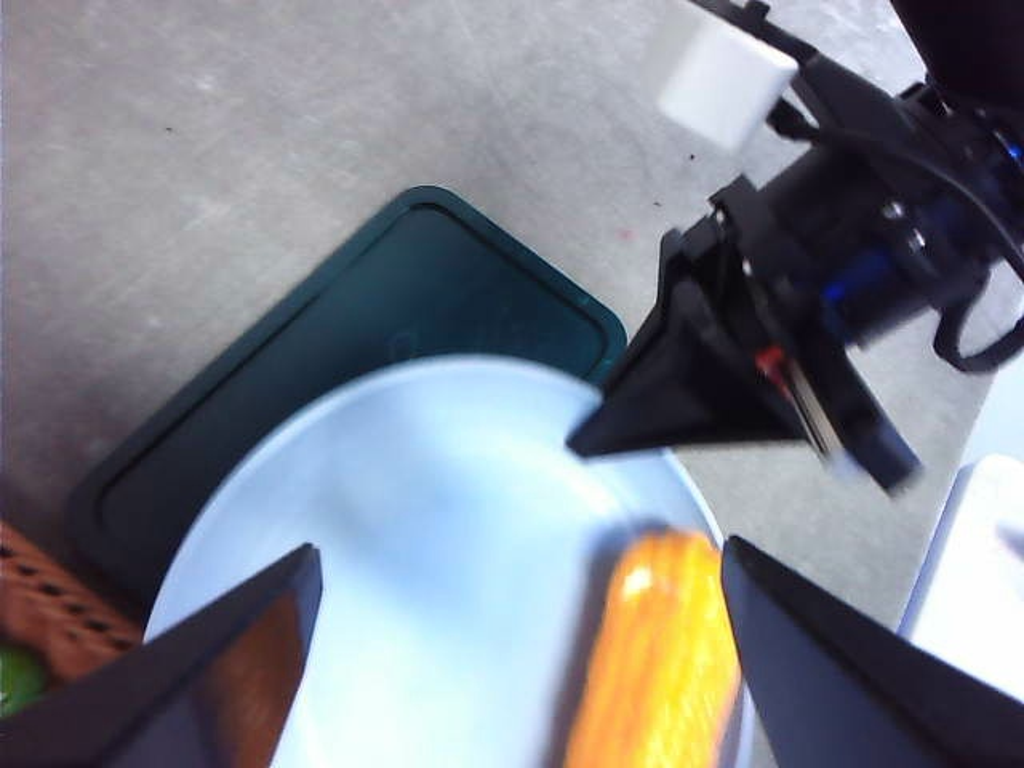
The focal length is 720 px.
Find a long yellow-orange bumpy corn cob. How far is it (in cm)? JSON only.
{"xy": [663, 676], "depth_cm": 24.6}
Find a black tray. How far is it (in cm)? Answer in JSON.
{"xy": [428, 280], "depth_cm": 42.0}
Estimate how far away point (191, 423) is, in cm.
35.6
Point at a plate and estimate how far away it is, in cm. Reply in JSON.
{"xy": [468, 536], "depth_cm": 27.5}
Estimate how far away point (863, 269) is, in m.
0.208
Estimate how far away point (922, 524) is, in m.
0.433
